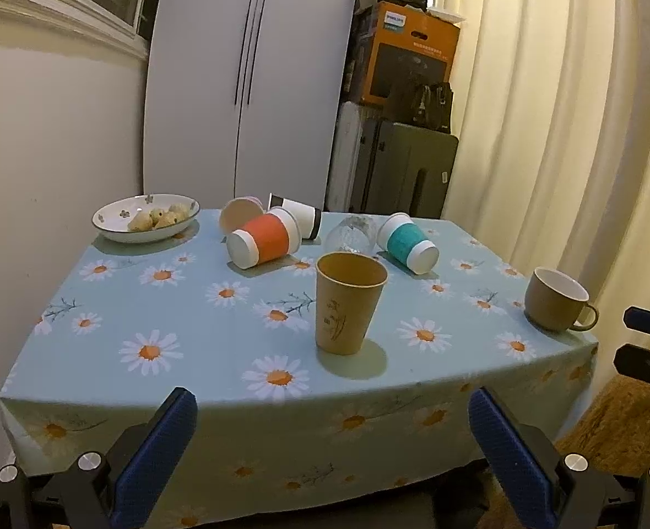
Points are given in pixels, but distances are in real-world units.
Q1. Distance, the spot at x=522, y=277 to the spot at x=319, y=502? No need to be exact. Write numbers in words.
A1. Fifty-five centimetres.

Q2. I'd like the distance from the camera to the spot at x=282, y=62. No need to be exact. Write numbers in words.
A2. One hundred fifty-one centimetres.

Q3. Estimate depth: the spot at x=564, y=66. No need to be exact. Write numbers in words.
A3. Eighty centimetres.

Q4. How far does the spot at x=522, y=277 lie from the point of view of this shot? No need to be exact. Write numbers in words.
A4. Sixty centimetres.

